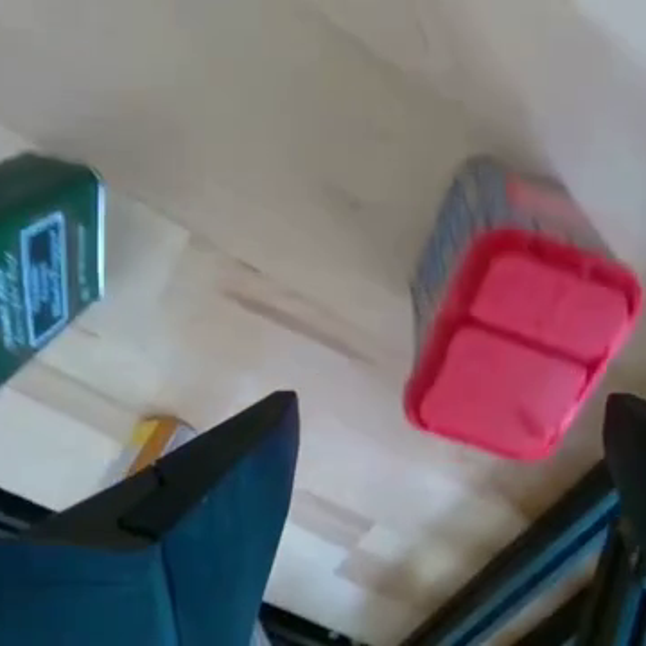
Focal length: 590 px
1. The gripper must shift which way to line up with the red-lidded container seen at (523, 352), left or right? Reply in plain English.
To line up with the red-lidded container seen at (523, 352), the gripper must shift right.
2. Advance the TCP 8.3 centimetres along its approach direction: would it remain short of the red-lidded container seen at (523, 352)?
No.
